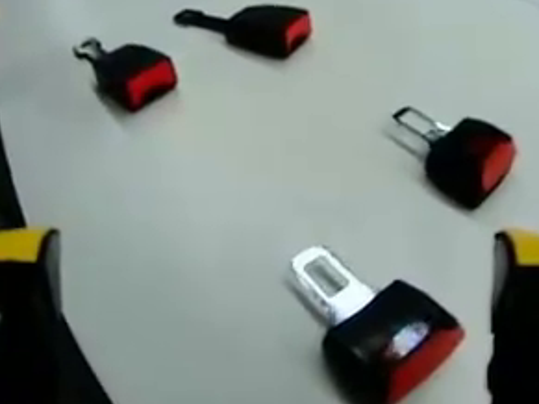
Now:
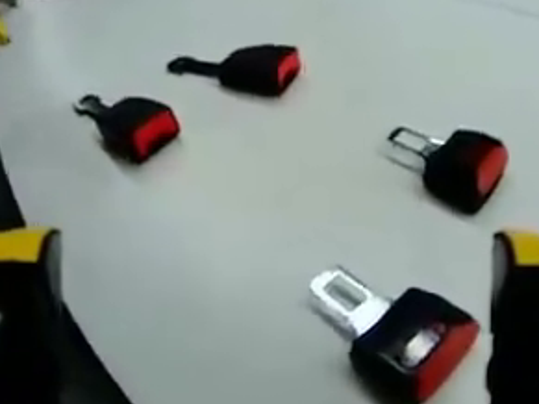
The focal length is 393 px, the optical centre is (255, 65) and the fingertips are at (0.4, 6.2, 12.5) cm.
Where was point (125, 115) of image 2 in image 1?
[123, 62]
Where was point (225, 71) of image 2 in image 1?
[232, 28]
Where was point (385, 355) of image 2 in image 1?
[359, 351]
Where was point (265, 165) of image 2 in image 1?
[262, 129]
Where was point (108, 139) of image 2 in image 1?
[103, 86]
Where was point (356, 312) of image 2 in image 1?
[336, 298]
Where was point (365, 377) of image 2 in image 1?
[336, 371]
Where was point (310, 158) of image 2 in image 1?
[309, 127]
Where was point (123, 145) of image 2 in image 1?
[117, 92]
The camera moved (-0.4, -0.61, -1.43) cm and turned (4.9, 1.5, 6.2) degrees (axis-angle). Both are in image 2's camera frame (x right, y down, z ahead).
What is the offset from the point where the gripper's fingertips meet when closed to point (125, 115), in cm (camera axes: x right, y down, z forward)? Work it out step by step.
Match in image 1: (123, 62)
Lens distortion: too large to triangulate
Depth by eye: about 31.7 cm
Right of the camera: about -11.0 cm
Down from the camera: about 4.3 cm
From the fingertips = (right, down, depth) - fingertips = (-11.0, 4.3, 31.7) - (0.4, 6.2, 12.5) = (-11.4, -1.9, 19.2) cm
Would closing now pinch that exact spot? no
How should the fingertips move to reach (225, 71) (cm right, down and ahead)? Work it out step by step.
Match in image 1: (232, 28)
Lens distortion: small
With the camera's turn undone = (232, 28) rotated by (-4.9, -1.5, -6.2) degrees = (220, 65)
Disparity in y = 65 - 71 = -6 px, too small to triangulate
Depth by eye: about 38.7 cm
Right of the camera = (x - centre x) * depth / focal length = (225 - 255) * 38.7 / 393 = -3.0 cm
Down from the camera = (y - centre y) * depth / focal length = (71 - 65) * 38.7 / 393 = 0.6 cm
From the fingertips = (right, down, depth) - fingertips = (-3.0, 0.6, 38.7) - (0.4, 6.2, 12.5) = (-3.4, -5.6, 26.2) cm
Would closing now pinch that exact spot? no
